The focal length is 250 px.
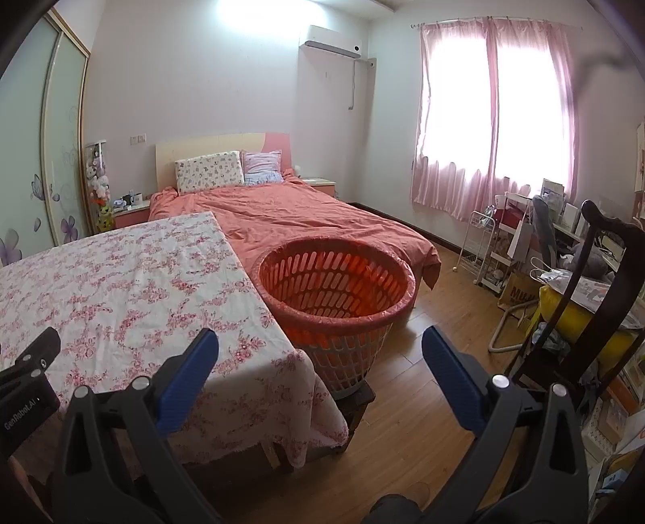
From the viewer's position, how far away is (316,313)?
1.981 ft

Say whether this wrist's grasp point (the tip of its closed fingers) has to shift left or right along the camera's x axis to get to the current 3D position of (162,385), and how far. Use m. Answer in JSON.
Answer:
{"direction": "left", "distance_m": 0.055}

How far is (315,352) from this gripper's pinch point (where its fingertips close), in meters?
0.249

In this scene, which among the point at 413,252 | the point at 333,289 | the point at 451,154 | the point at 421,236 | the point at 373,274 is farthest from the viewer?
the point at 451,154

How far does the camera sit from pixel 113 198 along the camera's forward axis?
1.839 m

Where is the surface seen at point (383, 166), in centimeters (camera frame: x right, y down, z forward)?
(81.2, -125.7, 296.4)

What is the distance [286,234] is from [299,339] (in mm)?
928

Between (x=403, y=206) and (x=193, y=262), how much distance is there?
284.6 centimetres

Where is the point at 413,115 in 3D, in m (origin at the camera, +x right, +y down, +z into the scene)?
(1.077, -1.732, 2.375)

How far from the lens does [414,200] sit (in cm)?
263.3

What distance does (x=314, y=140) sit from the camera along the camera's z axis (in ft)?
9.360

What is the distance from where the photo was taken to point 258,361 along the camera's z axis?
8.89 inches

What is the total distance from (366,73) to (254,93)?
5.510ft

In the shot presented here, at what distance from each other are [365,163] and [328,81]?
1252 millimetres

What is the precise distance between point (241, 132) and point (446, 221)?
242.2 cm

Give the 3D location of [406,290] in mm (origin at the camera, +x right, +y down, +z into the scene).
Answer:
(135, 43, 373)

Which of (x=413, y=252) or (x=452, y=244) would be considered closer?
(x=413, y=252)

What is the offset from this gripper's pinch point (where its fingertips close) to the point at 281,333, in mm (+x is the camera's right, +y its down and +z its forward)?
(-44, 41, 137)

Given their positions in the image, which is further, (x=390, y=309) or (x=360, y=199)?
(x=360, y=199)

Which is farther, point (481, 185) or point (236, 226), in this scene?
point (481, 185)

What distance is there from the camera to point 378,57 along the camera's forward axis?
96.54 inches

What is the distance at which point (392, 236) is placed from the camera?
1270 mm

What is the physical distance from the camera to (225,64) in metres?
1.873

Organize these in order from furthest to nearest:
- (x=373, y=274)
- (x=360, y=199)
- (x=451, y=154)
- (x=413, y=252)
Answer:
1. (x=360, y=199)
2. (x=451, y=154)
3. (x=413, y=252)
4. (x=373, y=274)

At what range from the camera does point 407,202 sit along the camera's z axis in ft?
9.156

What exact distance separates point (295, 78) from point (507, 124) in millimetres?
2343

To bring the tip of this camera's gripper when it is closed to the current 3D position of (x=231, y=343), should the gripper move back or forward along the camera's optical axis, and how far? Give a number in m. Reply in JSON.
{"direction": "forward", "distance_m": 0.114}
